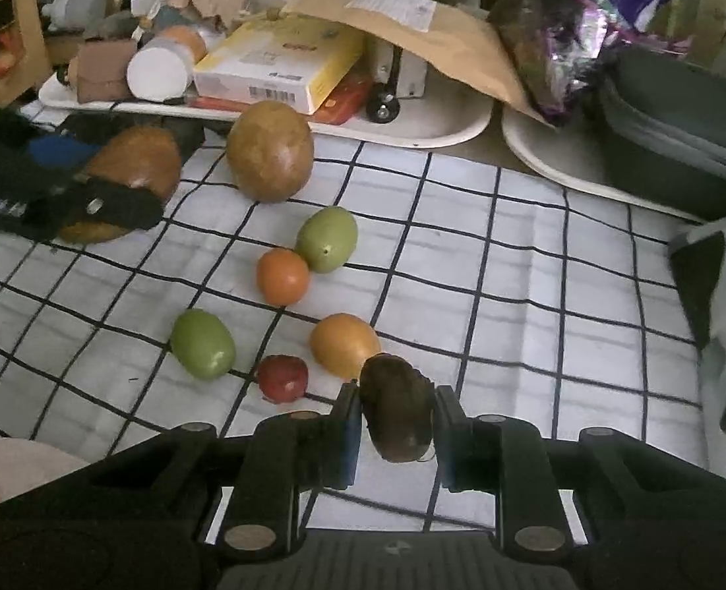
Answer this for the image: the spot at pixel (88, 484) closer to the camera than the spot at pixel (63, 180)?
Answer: Yes.
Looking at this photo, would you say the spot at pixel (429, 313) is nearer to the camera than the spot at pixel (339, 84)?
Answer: Yes.
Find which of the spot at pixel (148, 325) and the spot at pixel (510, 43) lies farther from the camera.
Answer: The spot at pixel (510, 43) is more distant.
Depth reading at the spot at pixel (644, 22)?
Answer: I'd estimate 275 millimeters.
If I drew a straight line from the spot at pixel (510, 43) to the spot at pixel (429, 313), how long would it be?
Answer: It's about 228 millimeters.
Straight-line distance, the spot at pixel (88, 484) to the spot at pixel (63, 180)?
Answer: 126 millimeters or so.
